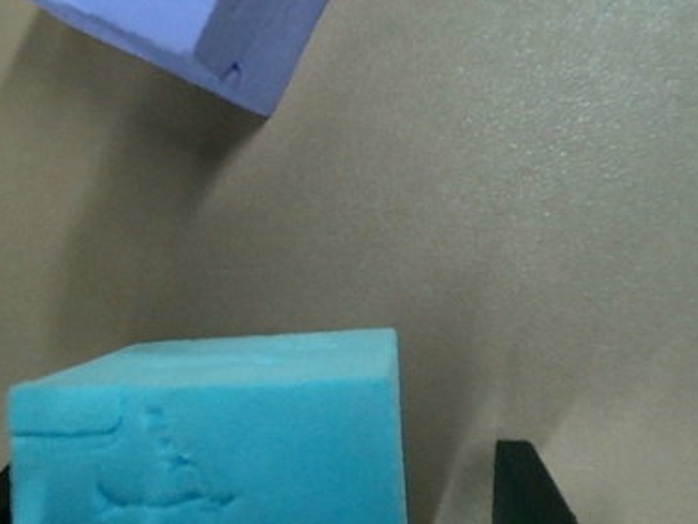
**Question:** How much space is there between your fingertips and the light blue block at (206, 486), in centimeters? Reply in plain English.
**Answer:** The gap from the gripper tips to the light blue block at (206, 486) is around 5.9 centimeters.

